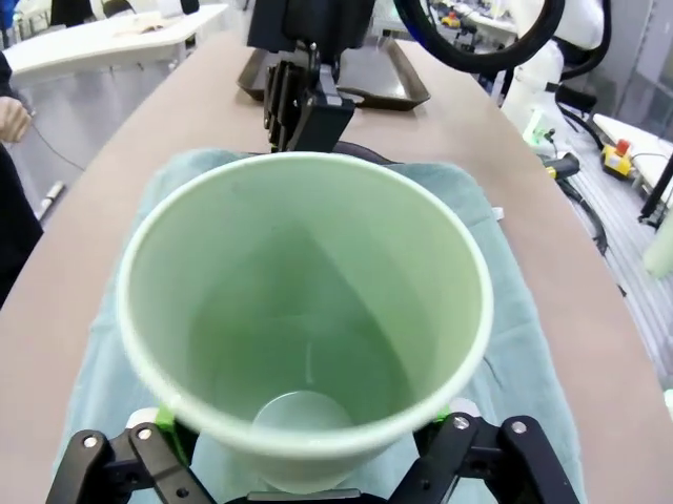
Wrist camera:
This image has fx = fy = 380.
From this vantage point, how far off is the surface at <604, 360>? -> 26.2 cm or so.
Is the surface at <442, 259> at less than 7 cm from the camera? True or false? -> False.
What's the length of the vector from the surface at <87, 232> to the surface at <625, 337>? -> 52.4 cm or so.
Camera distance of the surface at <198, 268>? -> 11.7 cm from the camera.
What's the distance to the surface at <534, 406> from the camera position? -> Approximately 21.5 cm.
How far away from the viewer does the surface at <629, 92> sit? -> 249.7 cm from the camera.
